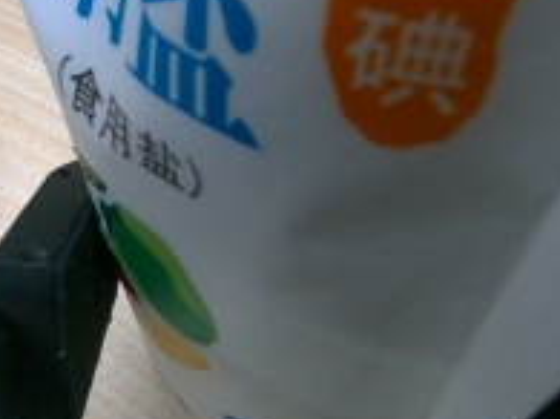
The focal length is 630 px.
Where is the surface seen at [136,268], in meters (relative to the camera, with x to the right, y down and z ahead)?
(-0.017, 0.007, 0.074)

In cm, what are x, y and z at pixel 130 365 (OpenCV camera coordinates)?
(-3.3, 3.4, 13.6)

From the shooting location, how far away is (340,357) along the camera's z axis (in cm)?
6.7

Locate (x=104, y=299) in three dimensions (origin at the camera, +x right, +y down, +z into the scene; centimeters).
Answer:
(-2.5, 1.3, 8.6)

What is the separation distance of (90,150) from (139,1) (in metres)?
0.020

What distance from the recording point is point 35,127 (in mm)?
176

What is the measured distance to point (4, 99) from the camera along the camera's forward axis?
0.182 m

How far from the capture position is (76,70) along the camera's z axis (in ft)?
0.195

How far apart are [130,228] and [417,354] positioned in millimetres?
33

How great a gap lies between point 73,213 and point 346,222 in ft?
0.135

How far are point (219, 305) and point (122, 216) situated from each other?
0.015 meters

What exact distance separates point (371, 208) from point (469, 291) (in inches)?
0.52

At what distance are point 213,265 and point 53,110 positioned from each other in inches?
5.40

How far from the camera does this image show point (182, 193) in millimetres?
60

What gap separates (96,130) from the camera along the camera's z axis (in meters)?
0.062

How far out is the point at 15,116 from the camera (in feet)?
0.585

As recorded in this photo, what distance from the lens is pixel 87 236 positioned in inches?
3.12

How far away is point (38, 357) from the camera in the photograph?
0.238 feet
